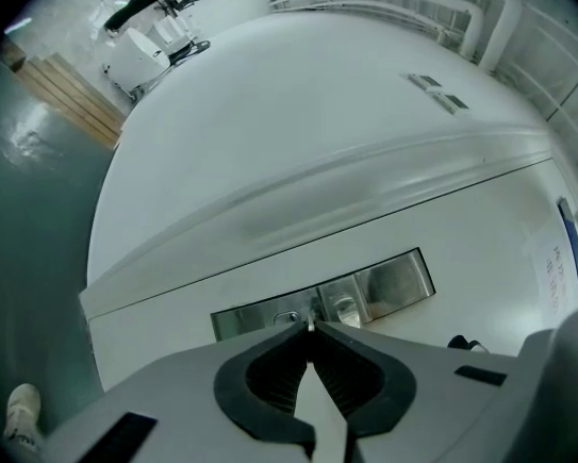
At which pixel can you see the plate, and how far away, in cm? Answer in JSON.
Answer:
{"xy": [383, 283], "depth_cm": 17.6}

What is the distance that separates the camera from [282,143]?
292 millimetres

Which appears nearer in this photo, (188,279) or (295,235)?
(295,235)

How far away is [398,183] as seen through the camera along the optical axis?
0.670 ft

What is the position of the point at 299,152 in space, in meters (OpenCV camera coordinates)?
(0.017, -0.139, 0.270)

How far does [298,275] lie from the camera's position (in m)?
0.213

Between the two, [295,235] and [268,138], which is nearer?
[295,235]

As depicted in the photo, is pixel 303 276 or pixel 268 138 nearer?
pixel 303 276

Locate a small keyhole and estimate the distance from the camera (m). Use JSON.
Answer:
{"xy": [287, 317], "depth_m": 0.192}

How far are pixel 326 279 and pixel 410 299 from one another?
0.379 feet

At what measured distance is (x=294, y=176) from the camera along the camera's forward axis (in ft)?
0.759

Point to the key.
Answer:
(310,321)

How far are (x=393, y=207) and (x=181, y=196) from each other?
15.85 inches

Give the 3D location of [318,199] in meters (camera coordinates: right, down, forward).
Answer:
(0.041, -0.046, 0.223)

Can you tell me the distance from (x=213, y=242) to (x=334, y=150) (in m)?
0.238

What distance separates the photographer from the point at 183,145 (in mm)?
398

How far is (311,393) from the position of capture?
0.517ft

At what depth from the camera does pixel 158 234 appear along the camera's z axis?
288 mm

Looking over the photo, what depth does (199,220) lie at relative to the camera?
10.31 inches

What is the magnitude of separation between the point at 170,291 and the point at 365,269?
343mm
